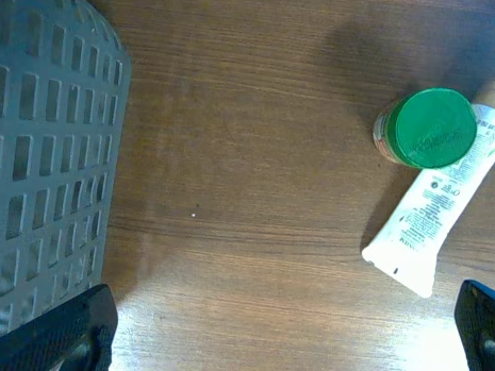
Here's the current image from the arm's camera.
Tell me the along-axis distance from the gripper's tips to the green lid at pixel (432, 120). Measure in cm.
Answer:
19.9 cm or so.
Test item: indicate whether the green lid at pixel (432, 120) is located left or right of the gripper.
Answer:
Pretty sure it's right.
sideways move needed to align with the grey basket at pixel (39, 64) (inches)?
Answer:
Probably 6.0 in to the left.
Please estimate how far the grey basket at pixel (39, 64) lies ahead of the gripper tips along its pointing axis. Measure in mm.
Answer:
147 mm forward.
